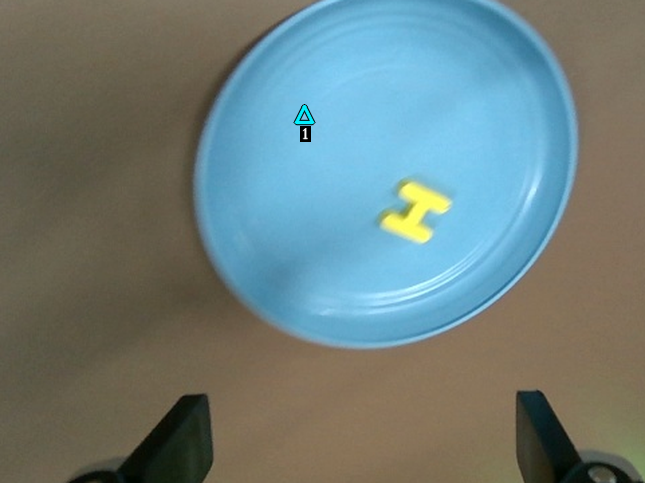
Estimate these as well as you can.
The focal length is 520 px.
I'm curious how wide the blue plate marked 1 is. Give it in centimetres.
Roughly 19.5 centimetres.

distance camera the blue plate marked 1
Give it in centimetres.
Roughly 25.1 centimetres.

